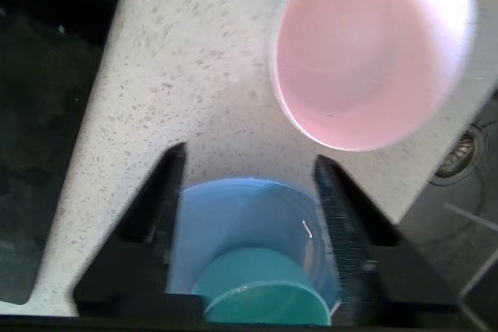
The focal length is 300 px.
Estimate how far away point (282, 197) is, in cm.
25.2
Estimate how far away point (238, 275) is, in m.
0.221
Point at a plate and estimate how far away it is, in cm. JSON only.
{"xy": [240, 212], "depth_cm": 25.4}
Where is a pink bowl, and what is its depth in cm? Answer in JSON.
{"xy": [364, 73], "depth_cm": 23.3}
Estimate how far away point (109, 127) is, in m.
0.221
